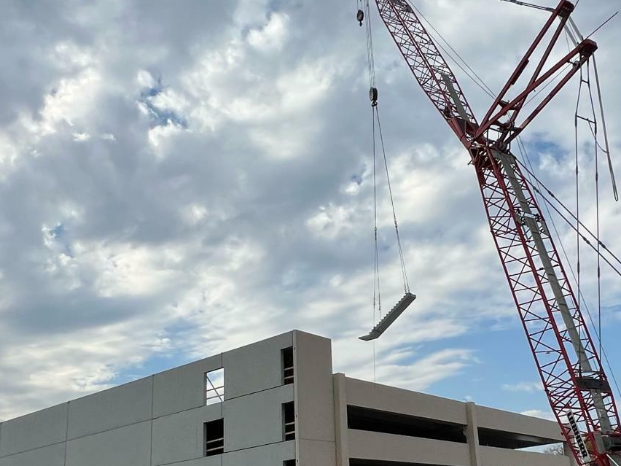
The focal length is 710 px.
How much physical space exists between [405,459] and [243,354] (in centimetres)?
1098

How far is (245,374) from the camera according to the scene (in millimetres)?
38406

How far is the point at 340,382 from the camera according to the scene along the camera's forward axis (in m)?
37.4

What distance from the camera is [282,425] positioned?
118 feet

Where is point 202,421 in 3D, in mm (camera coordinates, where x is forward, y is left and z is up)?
(39781, 5950, -10835)

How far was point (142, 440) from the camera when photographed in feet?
140

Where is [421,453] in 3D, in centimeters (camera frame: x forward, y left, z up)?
(3984, -659, -1312)

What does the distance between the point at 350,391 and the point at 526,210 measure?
13.4 m

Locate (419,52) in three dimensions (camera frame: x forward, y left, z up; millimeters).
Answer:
(39381, -6039, 9275)

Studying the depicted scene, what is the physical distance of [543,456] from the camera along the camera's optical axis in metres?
51.0

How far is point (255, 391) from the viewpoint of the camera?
37573 millimetres

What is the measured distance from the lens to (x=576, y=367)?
31.5 metres

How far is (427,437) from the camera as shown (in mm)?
48780

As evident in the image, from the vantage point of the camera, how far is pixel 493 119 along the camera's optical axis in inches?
1420
